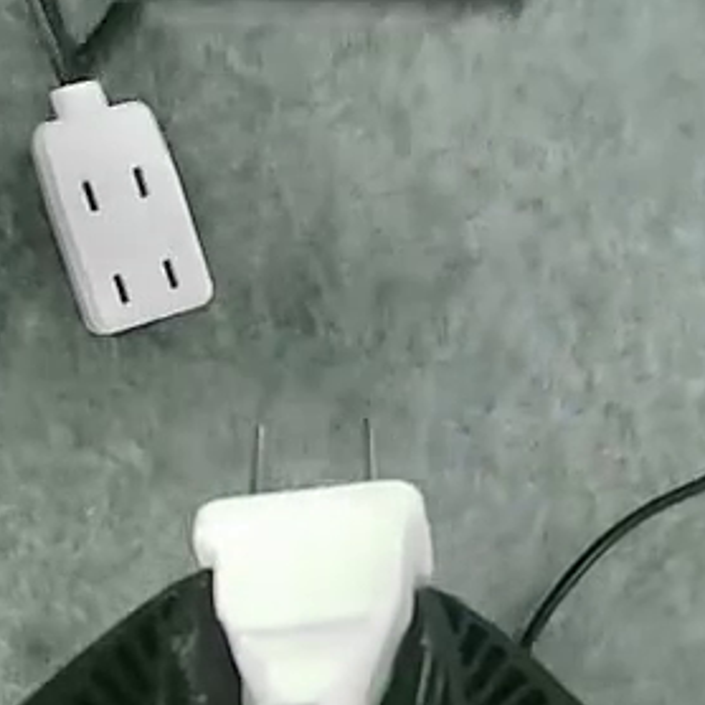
Hey, how wide's the white outlet socket block at column 122, row 216? Tell me briefly.

The white outlet socket block at column 122, row 216: about 30mm.

What would the white outlet socket block at column 122, row 216 measure tip to tip? Tell me briefly.

57mm end to end.

Give me the depth of the white outlet socket block at column 122, row 216. Tell me briefly.

The camera is 264mm from the white outlet socket block at column 122, row 216.

Estimate depth: the tabletop at column 701, row 135. Tell me briefly.

It's roughly 336mm from the lens.

